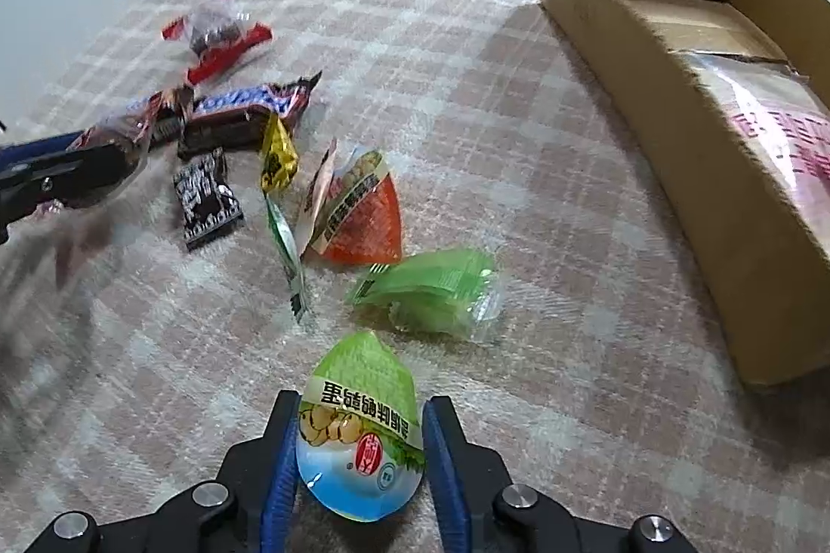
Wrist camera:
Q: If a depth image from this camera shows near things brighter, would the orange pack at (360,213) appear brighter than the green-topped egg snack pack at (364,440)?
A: No
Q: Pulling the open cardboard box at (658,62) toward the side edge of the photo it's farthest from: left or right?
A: Left
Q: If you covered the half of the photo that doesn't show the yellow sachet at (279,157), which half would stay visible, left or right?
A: Left
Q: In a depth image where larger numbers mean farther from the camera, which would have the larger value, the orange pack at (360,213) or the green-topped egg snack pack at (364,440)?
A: The orange pack
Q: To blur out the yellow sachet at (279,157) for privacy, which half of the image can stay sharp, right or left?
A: Right
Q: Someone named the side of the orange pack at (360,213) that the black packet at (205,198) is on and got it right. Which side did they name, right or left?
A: Left
